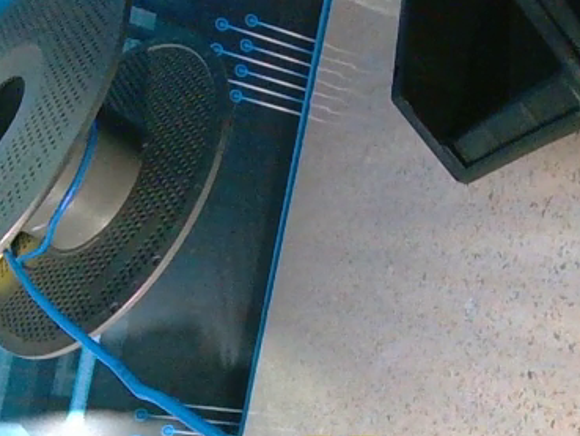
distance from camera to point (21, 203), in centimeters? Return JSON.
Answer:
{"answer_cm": 24.2}
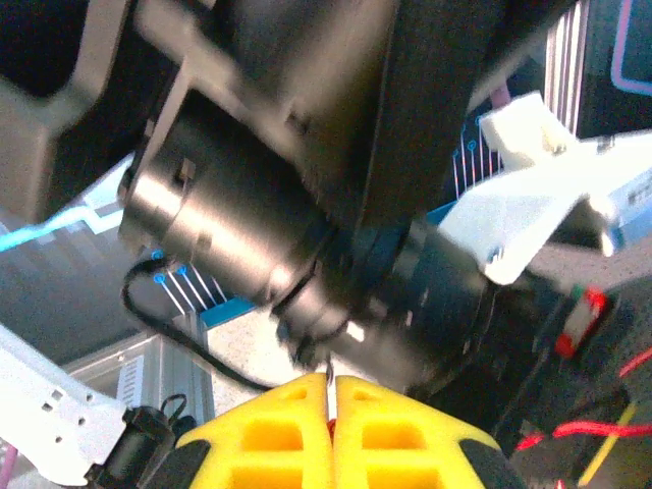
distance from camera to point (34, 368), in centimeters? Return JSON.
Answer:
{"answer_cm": 29.7}
